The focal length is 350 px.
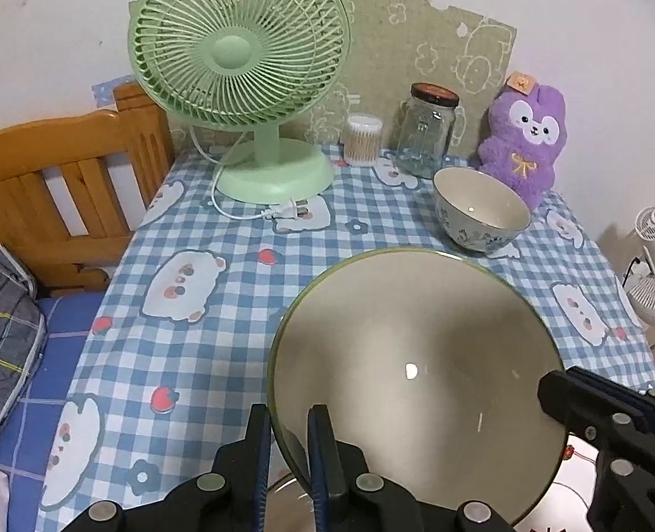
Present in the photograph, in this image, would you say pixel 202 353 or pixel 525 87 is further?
pixel 525 87

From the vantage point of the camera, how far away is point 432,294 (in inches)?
6.62

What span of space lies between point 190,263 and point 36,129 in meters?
0.459

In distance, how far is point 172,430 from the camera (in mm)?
233

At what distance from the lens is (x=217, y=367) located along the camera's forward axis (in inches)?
10.97

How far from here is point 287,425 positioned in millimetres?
111

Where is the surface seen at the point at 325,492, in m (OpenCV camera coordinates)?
(0.001, 0.052, 0.070)

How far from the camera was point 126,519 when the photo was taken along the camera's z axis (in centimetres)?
5.5

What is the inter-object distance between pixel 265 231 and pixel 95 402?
0.859ft

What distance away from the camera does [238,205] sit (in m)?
0.443

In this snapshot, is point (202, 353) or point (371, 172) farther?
point (371, 172)

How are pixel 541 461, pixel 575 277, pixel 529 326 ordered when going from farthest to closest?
pixel 575 277 → pixel 529 326 → pixel 541 461

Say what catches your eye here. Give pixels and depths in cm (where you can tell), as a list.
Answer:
- swab box (363, 140): 50.4 cm
- glass jar (426, 135)
- wooden bed headboard (42, 198): 55.5 cm
- small patterned bowl (480, 209): 43.2 cm
- green fan (237, 54): 27.2 cm
- purple plush (526, 140): 46.9 cm

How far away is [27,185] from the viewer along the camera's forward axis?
20.48 inches

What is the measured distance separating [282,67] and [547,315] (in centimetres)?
38.8

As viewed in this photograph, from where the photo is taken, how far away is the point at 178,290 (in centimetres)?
33.0

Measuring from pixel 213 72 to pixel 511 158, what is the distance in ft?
1.452

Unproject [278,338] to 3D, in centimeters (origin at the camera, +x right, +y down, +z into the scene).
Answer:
(-1.8, 2.7, 13.0)
